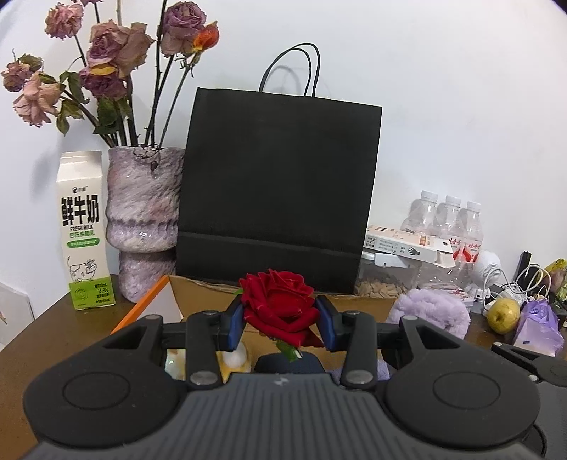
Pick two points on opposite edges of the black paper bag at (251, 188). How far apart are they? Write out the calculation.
Actual size ≈ 24.6 cm
Edge pixels: (181, 182), (371, 200)
Apparent size = √((371 - 181)² + (200 - 182)²) = 191 px
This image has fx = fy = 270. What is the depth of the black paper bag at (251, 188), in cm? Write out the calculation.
Distance = focal length × actual size / apparent size = 270 × 24.6 / 191 = 34.8 cm
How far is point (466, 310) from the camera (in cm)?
13.9
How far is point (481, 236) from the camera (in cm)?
42.3
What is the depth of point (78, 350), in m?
0.229
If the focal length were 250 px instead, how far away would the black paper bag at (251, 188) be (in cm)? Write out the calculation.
Distance = focal length × actual size / apparent size = 250 × 24.6 / 191 = 32.2 cm
